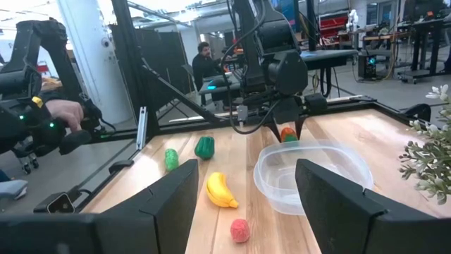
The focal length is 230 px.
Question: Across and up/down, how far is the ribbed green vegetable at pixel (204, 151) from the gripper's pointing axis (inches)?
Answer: Left 2.5 inches, then down 7.3 inches.

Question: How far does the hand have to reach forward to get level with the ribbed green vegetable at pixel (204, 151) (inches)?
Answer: 15.6 inches.

